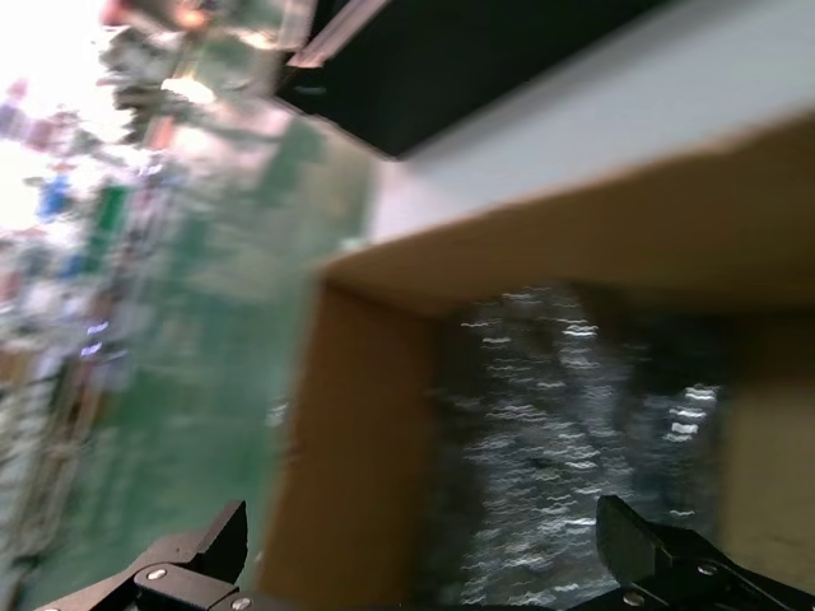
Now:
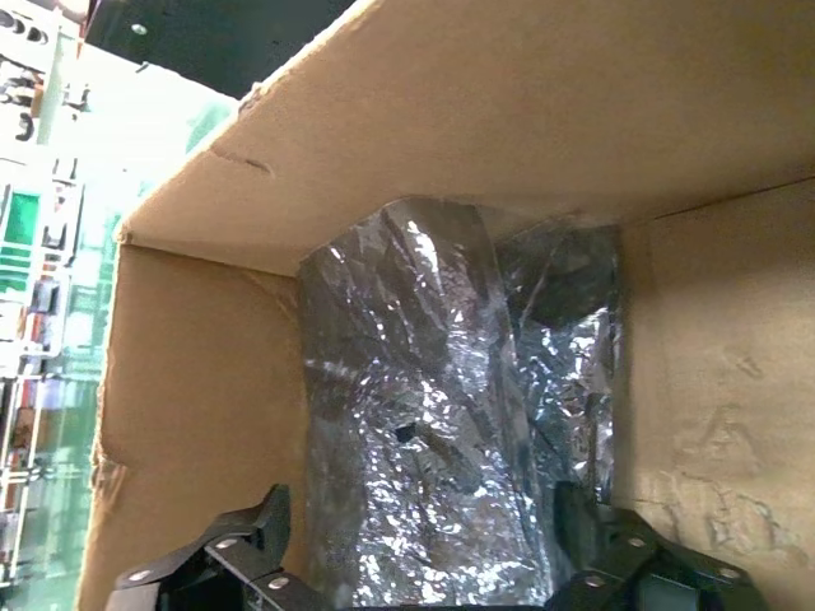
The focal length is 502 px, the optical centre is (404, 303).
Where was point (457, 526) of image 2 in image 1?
[570, 545]
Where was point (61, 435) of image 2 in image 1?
[113, 416]
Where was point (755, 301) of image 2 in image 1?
out of view
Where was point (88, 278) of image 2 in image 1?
[161, 271]
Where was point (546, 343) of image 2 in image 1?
[663, 409]
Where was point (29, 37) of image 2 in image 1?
[155, 53]
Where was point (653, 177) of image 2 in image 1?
[777, 293]
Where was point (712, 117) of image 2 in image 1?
out of view
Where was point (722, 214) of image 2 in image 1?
out of view
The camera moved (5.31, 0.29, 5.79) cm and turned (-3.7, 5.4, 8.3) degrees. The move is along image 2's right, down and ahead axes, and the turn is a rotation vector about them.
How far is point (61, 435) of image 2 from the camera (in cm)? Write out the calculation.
Match in image 1: (113, 416)
Lens distortion: small
With the camera's turn undone = (113, 416) rotated by (3.7, -5.4, -8.3) degrees = (70, 434)
Parallax in x = 70 - 61 = 9 px, too small to triangulate
Depth by eye: about 484.0 cm
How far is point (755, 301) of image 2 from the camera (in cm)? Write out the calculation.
Match in image 1: out of view, so can't triangulate
Depth by eye: about 17.9 cm
